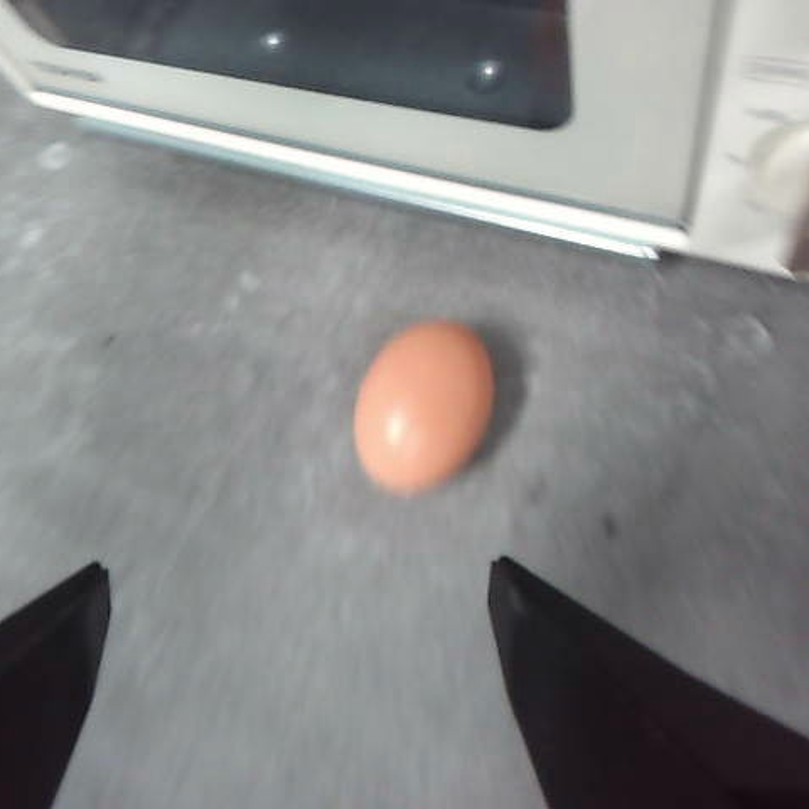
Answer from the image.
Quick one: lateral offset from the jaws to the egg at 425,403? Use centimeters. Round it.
Probably 4 cm right.
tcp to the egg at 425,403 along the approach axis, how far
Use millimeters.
121 mm in the pointing direction.
